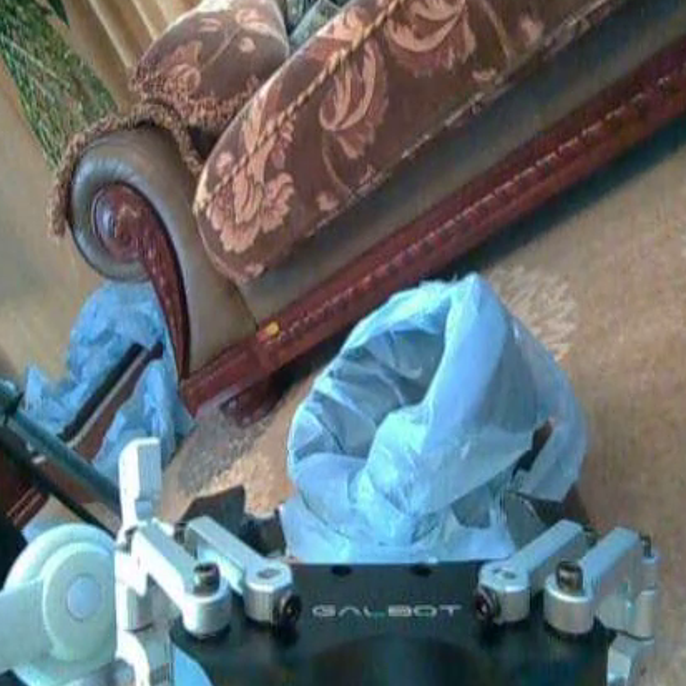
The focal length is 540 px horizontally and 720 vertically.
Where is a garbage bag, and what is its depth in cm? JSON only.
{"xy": [411, 434], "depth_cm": 38.1}
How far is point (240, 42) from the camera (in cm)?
114.6
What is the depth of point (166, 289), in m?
1.204
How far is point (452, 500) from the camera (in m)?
0.372
